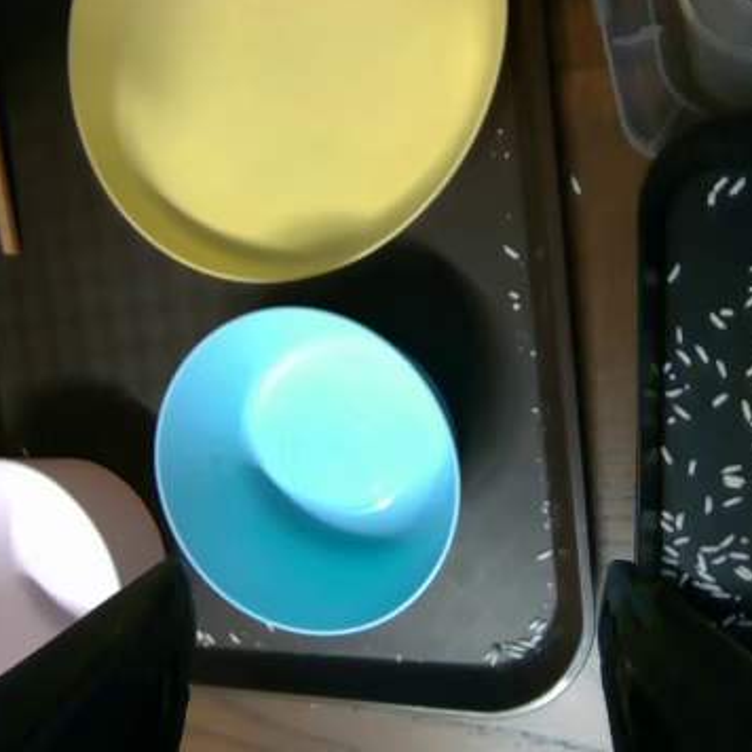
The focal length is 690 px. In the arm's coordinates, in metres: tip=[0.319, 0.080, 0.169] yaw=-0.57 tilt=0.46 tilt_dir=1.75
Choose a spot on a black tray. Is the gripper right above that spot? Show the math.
Black tray: pixel (712, 288)
Spot straight below the gripper: (539, 421)
Error right in the picture ≈ 0.058 m
Error up in the picture ≈ 0.050 m
Picture right, in the arm's axes = (cos(yaw), sin(yaw)) = (cos(-0.57), sin(-0.57)) = (0.842, -0.540)
Picture up, in the arm's axes = (-sin(yaw), cos(yaw)) = (0.540, 0.842)
Move = error right × picture right + error up × picture up = 0.058 × (0.842, -0.540) + 0.050 × (0.540, 0.842) = (0.076, 0.011) m
Goal = tip + move = (0.319, 0.080) + (0.076, 0.011) = (0.395, 0.091) m
Distance to move = √(0.076² + 0.011²) = 0.077 m
Lined up (within 0.02 m)? 0.077 ≥ 0.02, so no
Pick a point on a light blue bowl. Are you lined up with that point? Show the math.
Light blue bowl: pixel (311, 467)
Spot straight below the gripper: (539, 421)
Error right in the picture ≈ -0.094 m
Error up in the picture ≈ -0.026 m
Picture right, in the arm's axes = (cos(yaw), sin(yaw)) = (cos(-0.57), sin(-0.57)) = (0.842, -0.540)
Picture up, in the arm's axes = (-sin(yaw), cos(yaw)) = (0.540, 0.842)
Move = error right × picture right + error up × picture up = -0.094 × (0.842, -0.540) + (-0.026) × (0.540, 0.842) = (-0.093, 0.029) m
Goal = tip + move = (0.319, 0.080) + (-0.093, 0.029) = (0.226, 0.109) m
Distance to move = √((-0.093)² + 0.029²) = 0.097 m
Lined up (within 0.02 m)? 0.097 ≥ 0.02, so no
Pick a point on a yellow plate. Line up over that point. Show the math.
Yellow plate: pixel (282, 108)
Spot straight below the gripper: (539, 421)
Error right in the picture ≈ -0.104 m
Error up in the picture ≈ 0.122 m
Picture right, in the arm's axes = (cos(yaw), sin(yaw)) = (cos(-0.57), sin(-0.57)) = (0.842, -0.540)
Picture up, in the arm's axes = (-sin(yaw), cos(yaw)) = (0.540, 0.842)
Move = error right × picture right + error up × picture up = -0.104 × (0.842, -0.540) + 0.122 × (0.540, 0.842) = (-0.022, 0.159) m
Goal = tip + move = (0.319, 0.080) + (-0.022, 0.159) = (0.297, 0.239) m
Distance to move = √((-0.022)² + 0.159²) = 0.161 m
Already lined up (within 0.02 m)? 0.161 ≥ 0.02, so no
